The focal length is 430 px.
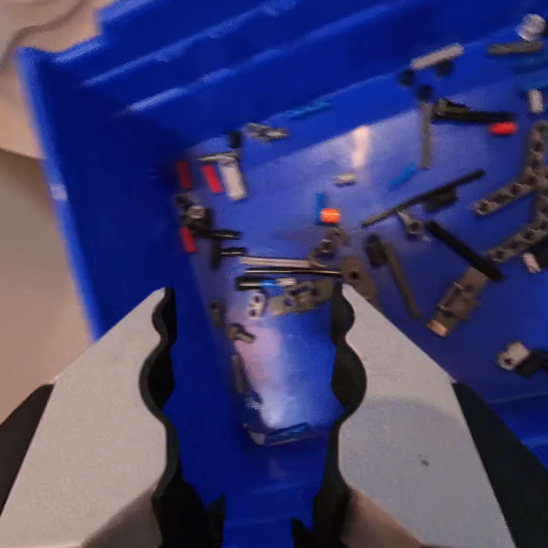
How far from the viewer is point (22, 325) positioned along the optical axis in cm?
27.9

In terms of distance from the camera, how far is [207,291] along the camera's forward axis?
0.845 ft

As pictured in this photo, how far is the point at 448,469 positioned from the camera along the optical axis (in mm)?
70

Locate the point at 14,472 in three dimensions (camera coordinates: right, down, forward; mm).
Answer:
(-44, 34, 66)

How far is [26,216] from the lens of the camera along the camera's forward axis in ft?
0.92

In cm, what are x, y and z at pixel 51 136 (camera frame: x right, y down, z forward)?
(-8.5, -5.0, 16.9)

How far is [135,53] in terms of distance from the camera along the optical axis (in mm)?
189

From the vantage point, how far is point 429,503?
0.06m

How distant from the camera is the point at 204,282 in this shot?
10.17 inches

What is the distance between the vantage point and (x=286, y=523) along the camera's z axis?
167 mm

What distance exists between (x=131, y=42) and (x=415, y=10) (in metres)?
0.12

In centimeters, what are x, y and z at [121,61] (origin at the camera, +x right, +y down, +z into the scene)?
(-6.4, -8.6, 19.0)

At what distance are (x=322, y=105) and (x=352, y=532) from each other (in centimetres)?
22.7

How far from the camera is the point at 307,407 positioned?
24.5 centimetres
